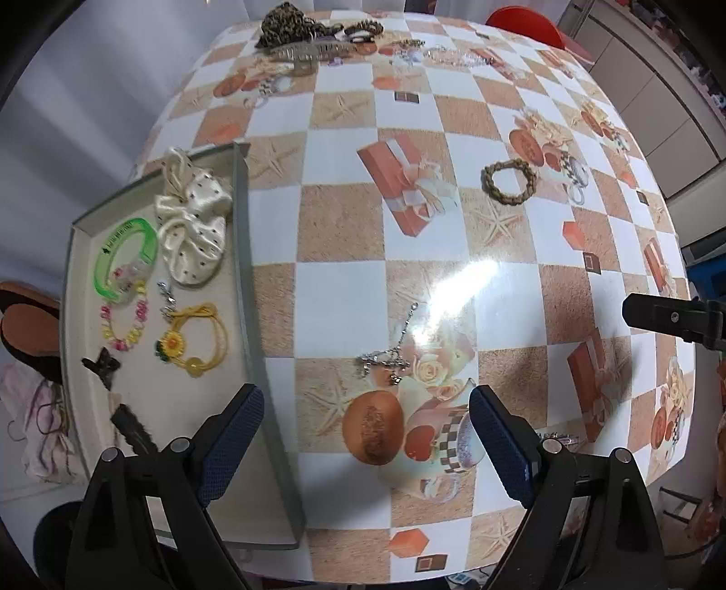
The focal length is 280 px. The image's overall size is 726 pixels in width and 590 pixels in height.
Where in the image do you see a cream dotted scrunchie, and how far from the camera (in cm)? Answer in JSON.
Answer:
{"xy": [193, 226], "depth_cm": 15.3}

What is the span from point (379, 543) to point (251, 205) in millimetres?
283

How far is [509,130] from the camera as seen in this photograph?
0.22m

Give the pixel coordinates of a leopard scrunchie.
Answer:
(283, 22)

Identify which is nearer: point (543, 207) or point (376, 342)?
point (376, 342)

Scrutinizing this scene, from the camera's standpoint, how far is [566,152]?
0.22 m

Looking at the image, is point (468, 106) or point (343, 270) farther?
point (468, 106)

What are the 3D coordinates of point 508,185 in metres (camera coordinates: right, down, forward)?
(0.128, -0.111, 0.210)

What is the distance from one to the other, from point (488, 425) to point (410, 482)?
0.377 ft

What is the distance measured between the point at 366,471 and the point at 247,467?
85 mm

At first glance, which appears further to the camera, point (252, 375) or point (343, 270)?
point (343, 270)

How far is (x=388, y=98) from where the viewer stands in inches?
8.89

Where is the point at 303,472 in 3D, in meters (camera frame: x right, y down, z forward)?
(-0.044, 0.114, 0.168)

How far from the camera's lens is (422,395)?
180 mm

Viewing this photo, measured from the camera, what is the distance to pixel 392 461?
0.562 ft

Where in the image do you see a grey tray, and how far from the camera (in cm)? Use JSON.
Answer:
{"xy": [242, 253], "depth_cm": 17.1}

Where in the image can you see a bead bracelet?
[124, 326]

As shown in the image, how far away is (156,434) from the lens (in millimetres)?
160

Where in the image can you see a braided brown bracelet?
(509, 181)

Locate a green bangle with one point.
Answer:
(122, 253)

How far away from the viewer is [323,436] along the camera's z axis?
0.569 feet

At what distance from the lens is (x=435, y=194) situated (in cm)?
20.6

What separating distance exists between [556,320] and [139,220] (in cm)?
36.3
